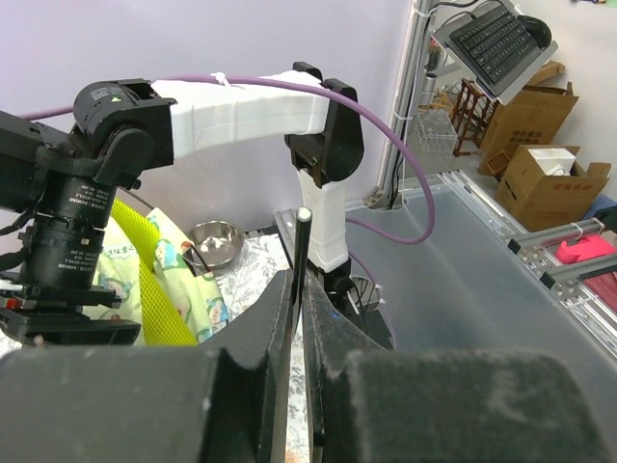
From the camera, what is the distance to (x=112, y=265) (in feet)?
1.576

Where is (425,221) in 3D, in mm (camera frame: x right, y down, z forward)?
(314, -34, 952)

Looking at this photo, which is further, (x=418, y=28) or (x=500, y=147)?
(x=500, y=147)

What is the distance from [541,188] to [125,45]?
6.149ft

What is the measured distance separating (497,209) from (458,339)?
1.448 feet

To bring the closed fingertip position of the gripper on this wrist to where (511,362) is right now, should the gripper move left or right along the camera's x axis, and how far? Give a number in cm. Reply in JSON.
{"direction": "right", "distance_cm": 2.0}

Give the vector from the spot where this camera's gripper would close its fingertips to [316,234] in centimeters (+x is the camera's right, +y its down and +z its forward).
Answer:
(2.6, -1.8, 43.8)

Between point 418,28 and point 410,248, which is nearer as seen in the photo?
point 418,28

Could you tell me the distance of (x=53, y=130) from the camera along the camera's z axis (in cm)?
31.3

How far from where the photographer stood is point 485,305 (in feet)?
2.519

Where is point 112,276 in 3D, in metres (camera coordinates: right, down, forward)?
(-0.237, 0.052, 0.473)

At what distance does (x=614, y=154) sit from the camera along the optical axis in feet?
6.154

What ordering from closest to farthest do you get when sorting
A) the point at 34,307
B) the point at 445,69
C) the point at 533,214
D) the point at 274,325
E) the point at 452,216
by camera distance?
the point at 274,325
the point at 34,307
the point at 445,69
the point at 452,216
the point at 533,214

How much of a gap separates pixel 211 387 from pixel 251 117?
366mm

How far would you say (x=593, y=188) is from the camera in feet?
5.860

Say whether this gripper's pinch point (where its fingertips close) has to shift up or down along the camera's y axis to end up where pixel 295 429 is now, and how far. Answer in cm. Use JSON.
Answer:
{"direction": "down", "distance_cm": 28.6}

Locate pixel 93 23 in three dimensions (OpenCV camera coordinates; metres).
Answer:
(-0.310, -0.315, 0.558)

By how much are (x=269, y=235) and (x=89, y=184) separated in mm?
602

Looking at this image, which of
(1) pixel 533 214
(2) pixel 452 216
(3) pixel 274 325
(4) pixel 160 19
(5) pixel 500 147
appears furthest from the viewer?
(5) pixel 500 147

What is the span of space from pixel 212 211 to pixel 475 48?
2.102 feet

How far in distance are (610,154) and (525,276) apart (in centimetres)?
159.9

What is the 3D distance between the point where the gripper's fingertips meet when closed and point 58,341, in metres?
0.241

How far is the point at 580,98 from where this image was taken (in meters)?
2.011

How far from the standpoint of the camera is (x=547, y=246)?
2.876 ft

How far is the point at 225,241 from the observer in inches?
33.43

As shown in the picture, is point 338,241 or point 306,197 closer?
point 306,197

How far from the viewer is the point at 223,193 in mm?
866
